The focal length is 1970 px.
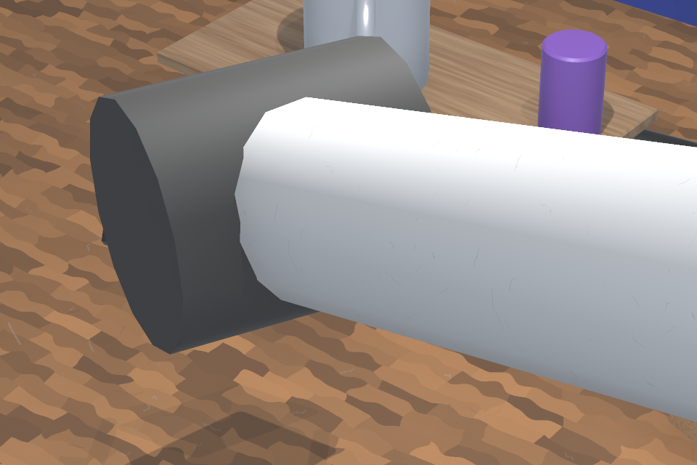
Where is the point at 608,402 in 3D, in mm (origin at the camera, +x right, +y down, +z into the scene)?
(135, 88, 1024)

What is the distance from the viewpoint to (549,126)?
1.012 m

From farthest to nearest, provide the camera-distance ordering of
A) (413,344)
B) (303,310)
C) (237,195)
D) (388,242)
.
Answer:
(413,344) > (303,310) > (237,195) > (388,242)

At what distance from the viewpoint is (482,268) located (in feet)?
1.604

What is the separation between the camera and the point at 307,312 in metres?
0.631

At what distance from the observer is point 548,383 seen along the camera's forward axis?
1037 mm

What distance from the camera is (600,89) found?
3.289ft

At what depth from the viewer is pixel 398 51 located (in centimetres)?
103.5

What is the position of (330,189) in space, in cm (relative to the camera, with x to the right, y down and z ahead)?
(-0.5, -1.2, 54.8)

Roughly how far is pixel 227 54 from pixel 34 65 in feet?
0.880

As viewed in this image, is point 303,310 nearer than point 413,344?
Yes

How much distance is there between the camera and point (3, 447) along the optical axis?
997mm

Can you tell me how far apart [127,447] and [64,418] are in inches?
1.65

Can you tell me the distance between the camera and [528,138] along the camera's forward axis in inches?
19.87

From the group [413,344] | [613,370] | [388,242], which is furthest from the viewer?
[413,344]

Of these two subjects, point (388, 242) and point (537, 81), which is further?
point (537, 81)

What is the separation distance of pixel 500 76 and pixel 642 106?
8.0 centimetres

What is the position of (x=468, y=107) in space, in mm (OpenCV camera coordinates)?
(64, -67, 1047)

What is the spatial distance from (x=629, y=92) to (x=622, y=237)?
852 mm

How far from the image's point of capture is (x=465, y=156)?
0.511 metres

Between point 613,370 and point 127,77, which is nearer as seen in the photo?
point 613,370

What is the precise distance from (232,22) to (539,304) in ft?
2.227

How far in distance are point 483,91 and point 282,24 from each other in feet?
0.442
